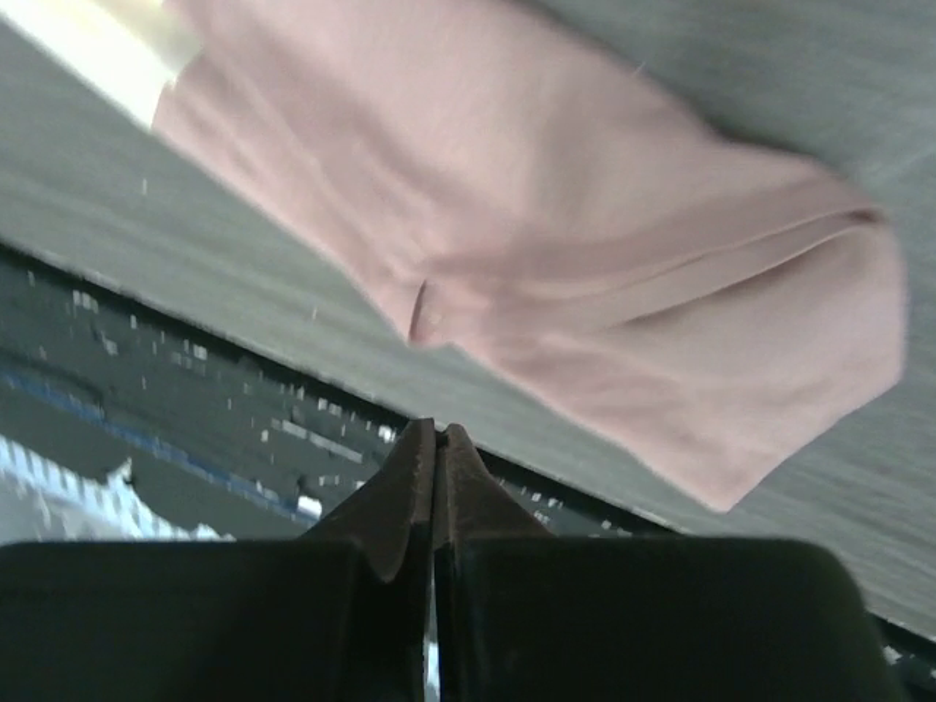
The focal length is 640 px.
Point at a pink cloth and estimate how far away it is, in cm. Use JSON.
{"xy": [645, 262], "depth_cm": 16.4}
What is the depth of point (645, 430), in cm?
19.8
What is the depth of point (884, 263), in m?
0.140
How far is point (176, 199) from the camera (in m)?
0.224
